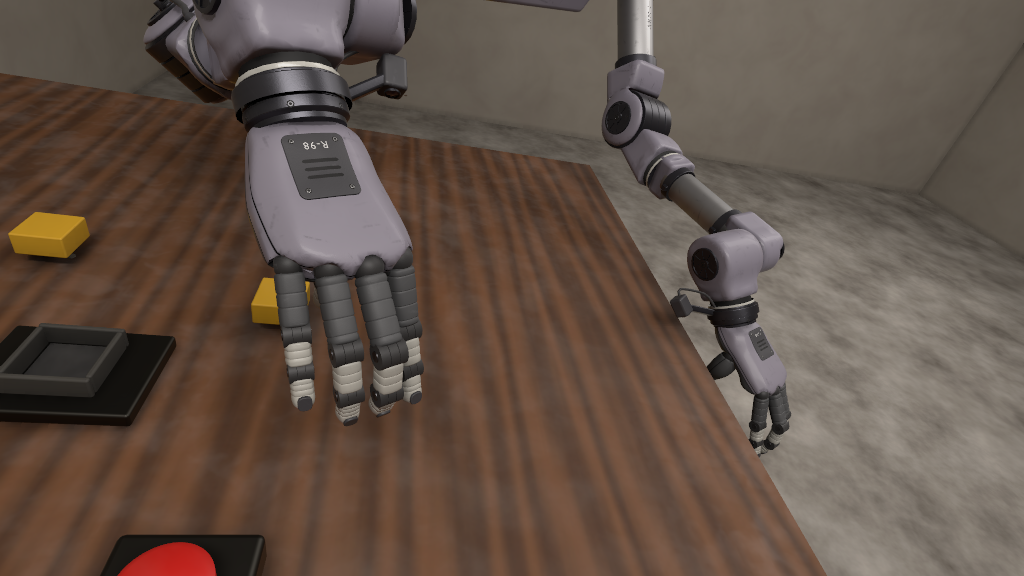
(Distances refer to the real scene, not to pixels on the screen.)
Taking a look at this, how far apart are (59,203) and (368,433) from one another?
52.5 cm

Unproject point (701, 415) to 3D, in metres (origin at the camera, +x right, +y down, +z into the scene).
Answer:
(0.210, 0.141, 0.591)

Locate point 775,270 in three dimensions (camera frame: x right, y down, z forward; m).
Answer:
(1.427, -0.095, 2.893)

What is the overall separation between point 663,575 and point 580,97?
12.584ft

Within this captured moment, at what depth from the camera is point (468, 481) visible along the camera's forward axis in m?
0.46

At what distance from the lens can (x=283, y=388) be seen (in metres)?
0.50

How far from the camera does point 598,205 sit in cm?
99.7

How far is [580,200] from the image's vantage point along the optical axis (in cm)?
99.9

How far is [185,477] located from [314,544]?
11.7 cm

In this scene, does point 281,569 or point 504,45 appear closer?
point 281,569

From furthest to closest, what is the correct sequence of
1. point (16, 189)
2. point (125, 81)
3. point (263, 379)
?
1. point (125, 81)
2. point (16, 189)
3. point (263, 379)

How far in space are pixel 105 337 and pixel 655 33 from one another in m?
3.92

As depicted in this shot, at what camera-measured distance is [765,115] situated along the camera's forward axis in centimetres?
413.7

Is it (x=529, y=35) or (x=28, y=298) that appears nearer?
(x=28, y=298)

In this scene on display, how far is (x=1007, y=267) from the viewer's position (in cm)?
368.5

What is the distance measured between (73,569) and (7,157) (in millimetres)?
653

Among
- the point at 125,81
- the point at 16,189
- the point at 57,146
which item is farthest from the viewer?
the point at 125,81

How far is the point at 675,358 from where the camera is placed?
0.67m

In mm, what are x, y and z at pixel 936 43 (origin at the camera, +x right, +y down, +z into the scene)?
(3146, -1812, 3959)

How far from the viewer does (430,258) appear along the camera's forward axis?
2.411 ft

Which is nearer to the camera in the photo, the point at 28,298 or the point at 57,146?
the point at 28,298

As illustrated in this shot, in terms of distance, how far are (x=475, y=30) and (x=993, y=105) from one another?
409.2 cm

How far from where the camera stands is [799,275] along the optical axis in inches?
114.33
